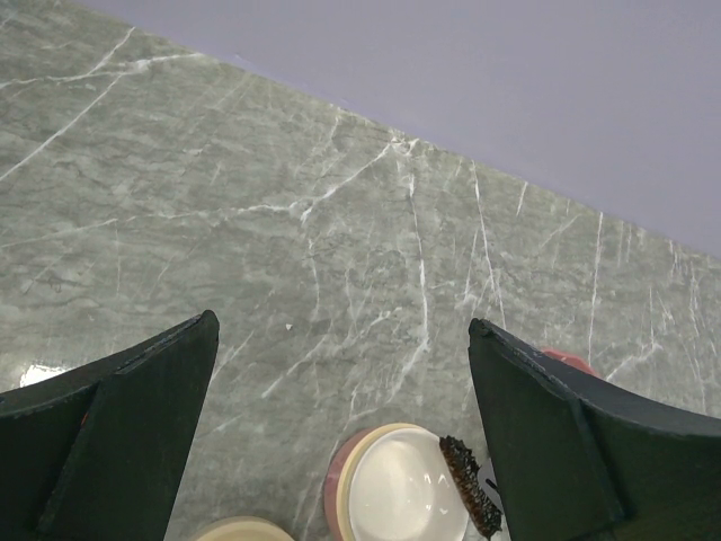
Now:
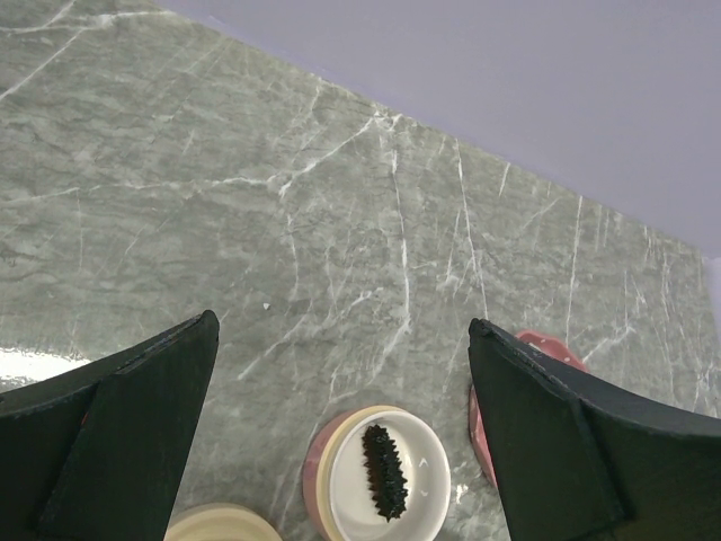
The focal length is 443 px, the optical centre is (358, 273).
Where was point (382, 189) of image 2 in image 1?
[400, 212]
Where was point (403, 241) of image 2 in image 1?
[421, 262]
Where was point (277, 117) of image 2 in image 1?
[298, 147]
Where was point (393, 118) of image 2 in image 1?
[410, 143]
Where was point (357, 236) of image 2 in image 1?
[376, 257]
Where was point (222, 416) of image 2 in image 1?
[247, 432]
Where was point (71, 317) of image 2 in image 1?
[109, 338]
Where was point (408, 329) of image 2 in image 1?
[426, 348]
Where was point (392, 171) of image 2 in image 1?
[409, 194]
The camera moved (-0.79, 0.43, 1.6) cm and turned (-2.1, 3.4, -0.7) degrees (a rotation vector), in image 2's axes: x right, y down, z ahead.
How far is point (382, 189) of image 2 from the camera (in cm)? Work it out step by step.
Same point in image 1: (400, 212)
Lens distortion: small
Without the rotation = (400, 212) rotated by (2.1, -3.4, 0.7) degrees = (375, 196)
Disparity in x = 375 − 382 = -7 px, too small to triangulate
Depth ≈ 48.9 cm
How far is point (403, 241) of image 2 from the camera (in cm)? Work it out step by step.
Same point in image 1: (421, 262)
Lens distortion: small
Without the rotation = (421, 262) rotated by (2.1, -3.4, 0.7) degrees = (395, 246)
Disparity in x = 395 − 403 = -8 px, too small to triangulate
Depth ≈ 48.3 cm
